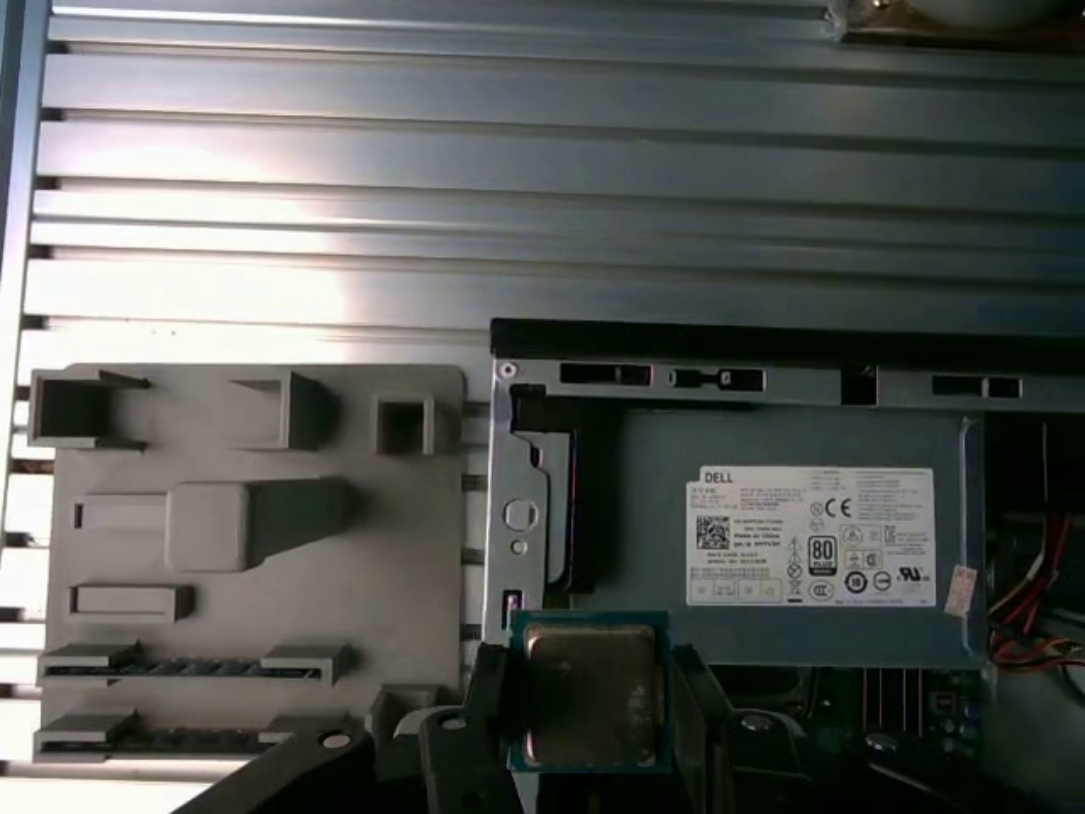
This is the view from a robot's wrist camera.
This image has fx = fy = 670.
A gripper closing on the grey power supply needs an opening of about 3.1 in.
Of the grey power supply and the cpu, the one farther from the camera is the grey power supply.
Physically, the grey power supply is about 4.5 in in length.
